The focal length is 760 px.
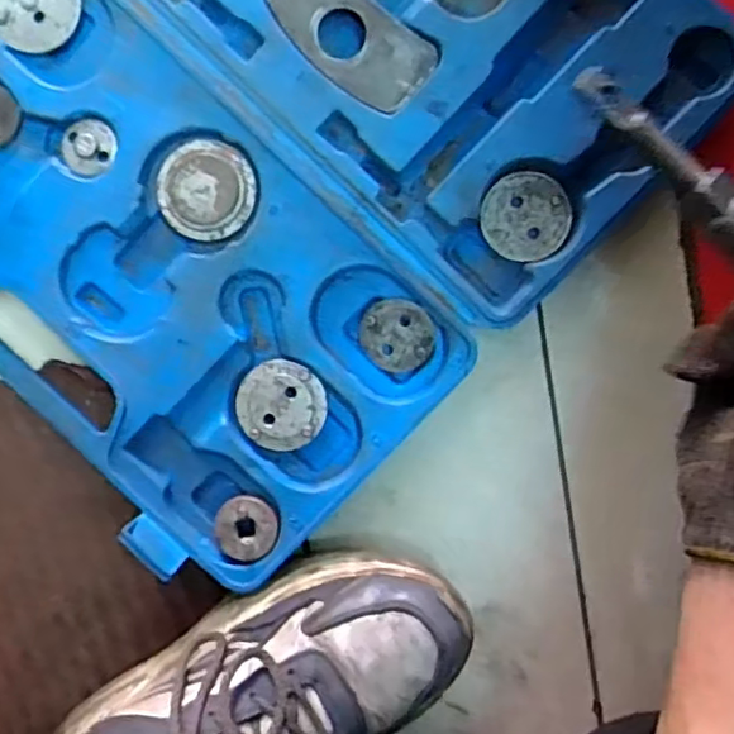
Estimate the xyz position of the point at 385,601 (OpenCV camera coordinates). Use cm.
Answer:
(1.0, 12.3, 40.1)

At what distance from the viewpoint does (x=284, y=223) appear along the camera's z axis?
1.344 feet

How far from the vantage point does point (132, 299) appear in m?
0.427

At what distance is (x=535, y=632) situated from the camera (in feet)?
1.482

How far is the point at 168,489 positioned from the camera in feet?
1.428

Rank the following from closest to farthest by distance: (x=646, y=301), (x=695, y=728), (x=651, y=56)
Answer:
(x=695, y=728), (x=651, y=56), (x=646, y=301)

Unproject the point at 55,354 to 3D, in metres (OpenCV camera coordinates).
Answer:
(-0.180, -0.007, 0.441)

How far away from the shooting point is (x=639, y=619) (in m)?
0.433

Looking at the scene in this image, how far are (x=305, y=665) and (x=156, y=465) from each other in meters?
0.139

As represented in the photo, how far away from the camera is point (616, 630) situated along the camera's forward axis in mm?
441

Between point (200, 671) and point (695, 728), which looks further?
point (200, 671)

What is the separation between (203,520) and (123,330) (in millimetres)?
116

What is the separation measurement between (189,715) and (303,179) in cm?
27.6

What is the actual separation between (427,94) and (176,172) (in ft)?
0.455

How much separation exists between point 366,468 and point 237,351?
0.096 meters

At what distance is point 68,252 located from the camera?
418 mm

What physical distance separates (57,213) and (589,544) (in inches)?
13.90

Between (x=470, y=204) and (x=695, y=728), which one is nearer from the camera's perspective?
(x=695, y=728)

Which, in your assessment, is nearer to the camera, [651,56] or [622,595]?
[651,56]

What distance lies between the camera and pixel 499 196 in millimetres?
407

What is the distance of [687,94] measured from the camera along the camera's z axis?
38.3 cm

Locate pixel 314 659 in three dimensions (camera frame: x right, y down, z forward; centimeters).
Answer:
(-2.7, 14.9, 38.8)

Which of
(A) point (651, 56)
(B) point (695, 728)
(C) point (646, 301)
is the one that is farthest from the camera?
(C) point (646, 301)
